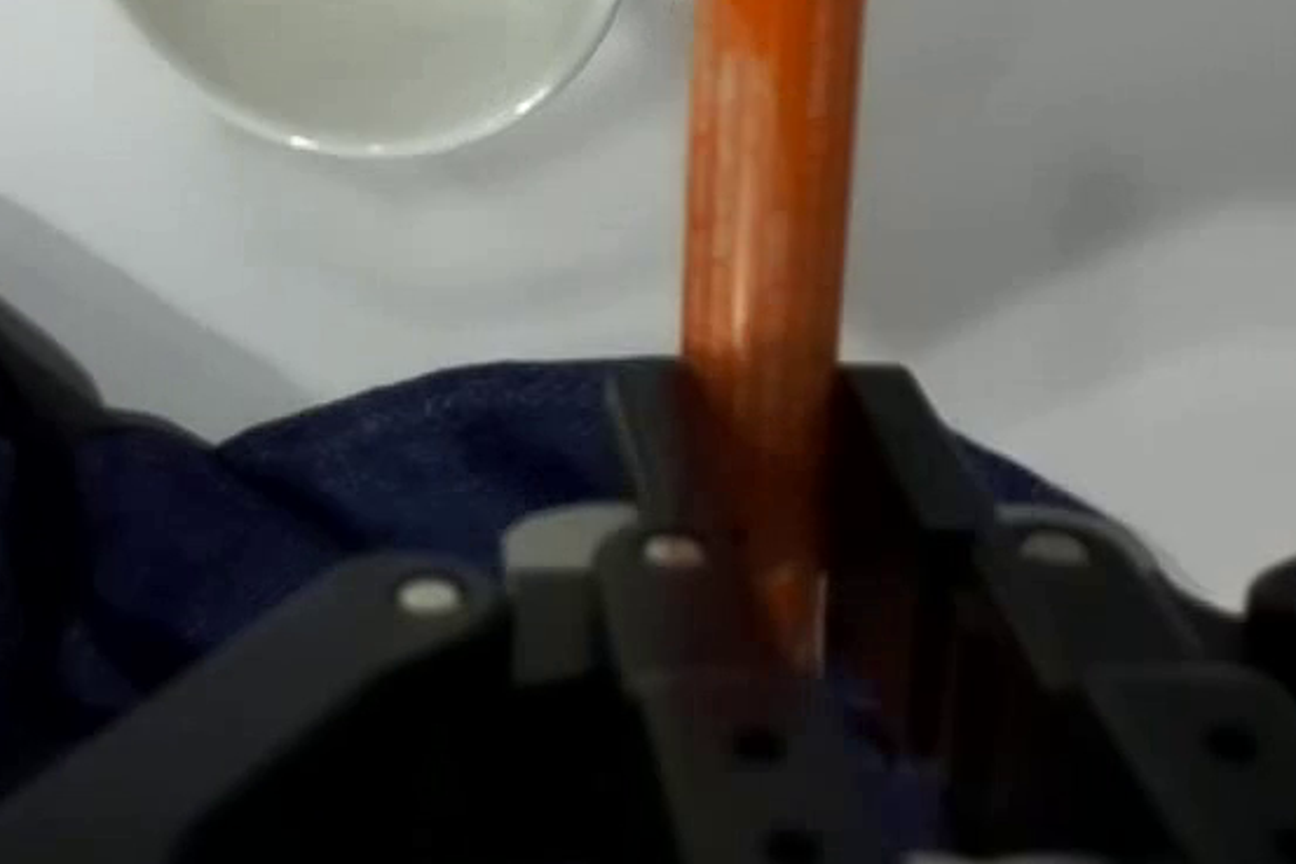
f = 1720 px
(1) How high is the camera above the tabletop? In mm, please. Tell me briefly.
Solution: The camera is at 347 millimetres.
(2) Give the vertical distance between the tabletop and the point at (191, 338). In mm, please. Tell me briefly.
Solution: Its height is 0 millimetres.
